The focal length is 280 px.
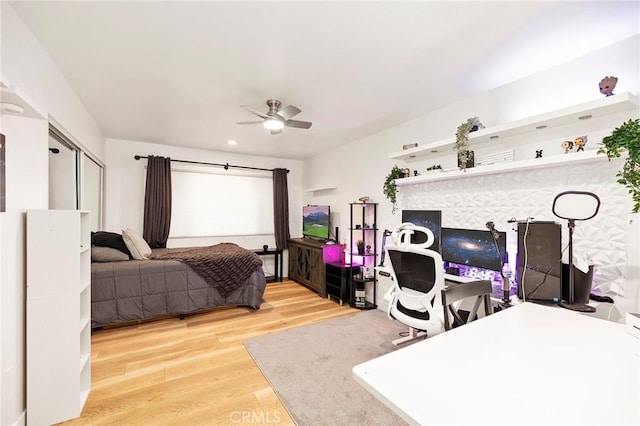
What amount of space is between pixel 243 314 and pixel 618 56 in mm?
4200

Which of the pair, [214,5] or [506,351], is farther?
[214,5]

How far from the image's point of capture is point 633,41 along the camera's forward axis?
185cm

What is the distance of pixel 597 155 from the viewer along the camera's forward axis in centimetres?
186

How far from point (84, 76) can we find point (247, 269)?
2.54 m

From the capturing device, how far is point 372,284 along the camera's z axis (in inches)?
157

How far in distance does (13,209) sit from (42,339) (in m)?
0.83

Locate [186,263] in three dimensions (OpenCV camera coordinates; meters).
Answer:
(-1.62, 0.61, 3.39)

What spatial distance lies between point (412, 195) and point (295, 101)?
5.90ft

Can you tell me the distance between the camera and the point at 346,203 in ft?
15.2

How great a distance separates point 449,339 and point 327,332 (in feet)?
6.96

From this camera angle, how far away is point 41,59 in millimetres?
1904

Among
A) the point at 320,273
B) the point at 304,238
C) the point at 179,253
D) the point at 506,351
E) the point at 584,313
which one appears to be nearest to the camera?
the point at 506,351

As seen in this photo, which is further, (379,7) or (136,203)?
(136,203)

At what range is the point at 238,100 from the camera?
2795 millimetres

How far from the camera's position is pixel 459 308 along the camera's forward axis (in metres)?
2.36

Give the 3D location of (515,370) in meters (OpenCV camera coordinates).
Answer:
(0.66, 0.53, 0.94)

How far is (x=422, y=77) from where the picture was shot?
7.70 feet

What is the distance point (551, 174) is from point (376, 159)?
2098 mm

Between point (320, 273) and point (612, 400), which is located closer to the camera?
point (612, 400)

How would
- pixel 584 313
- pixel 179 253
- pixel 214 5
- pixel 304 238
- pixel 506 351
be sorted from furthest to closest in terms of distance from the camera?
1. pixel 304 238
2. pixel 179 253
3. pixel 584 313
4. pixel 214 5
5. pixel 506 351

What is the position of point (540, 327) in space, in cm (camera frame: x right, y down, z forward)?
(105, 54, 133)

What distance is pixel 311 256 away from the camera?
4789 mm
